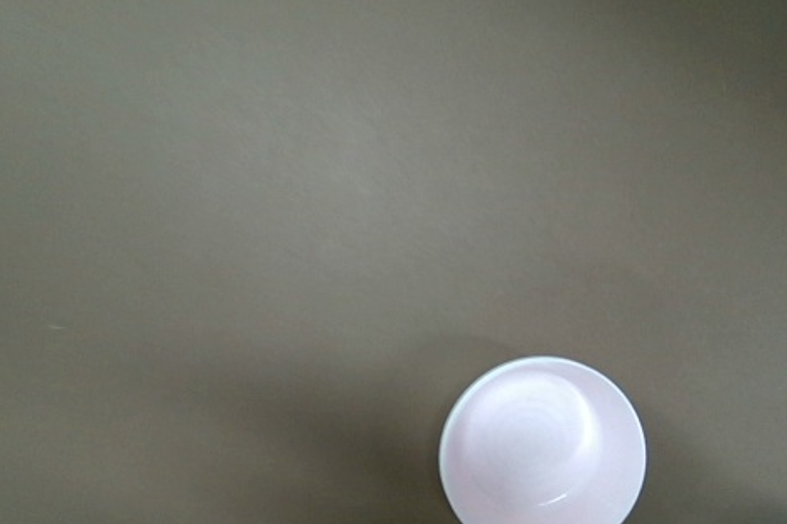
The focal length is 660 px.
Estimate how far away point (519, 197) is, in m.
0.408
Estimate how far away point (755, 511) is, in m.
0.430
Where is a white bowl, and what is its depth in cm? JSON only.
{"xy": [543, 449], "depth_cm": 40.8}
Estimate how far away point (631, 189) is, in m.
0.409
